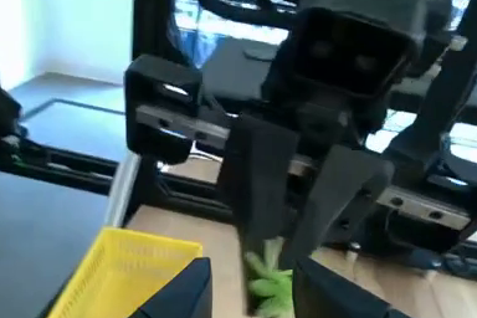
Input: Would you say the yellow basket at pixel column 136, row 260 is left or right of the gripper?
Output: left
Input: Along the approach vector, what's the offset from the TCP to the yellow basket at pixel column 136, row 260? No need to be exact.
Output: 12 in
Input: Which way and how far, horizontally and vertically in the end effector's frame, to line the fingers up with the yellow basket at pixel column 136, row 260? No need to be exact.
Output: 4 in left, then 7 in down
